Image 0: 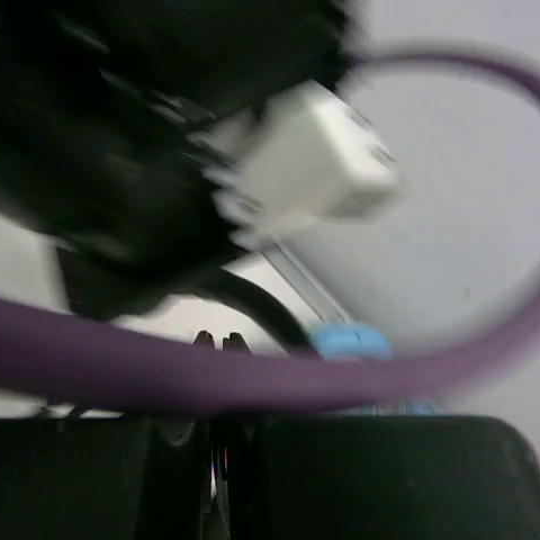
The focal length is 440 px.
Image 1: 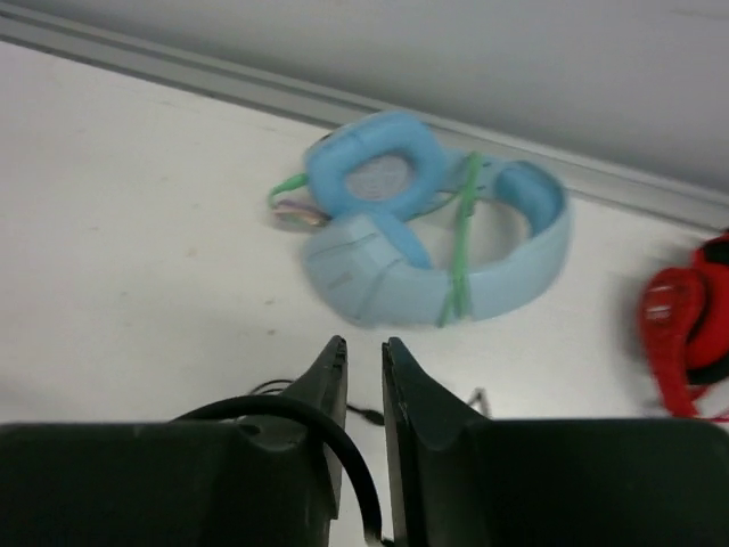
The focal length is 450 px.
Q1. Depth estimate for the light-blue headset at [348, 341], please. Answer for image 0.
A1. 48.6 centimeters

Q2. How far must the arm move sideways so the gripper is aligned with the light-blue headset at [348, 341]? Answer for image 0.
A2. Right 14.0 centimeters

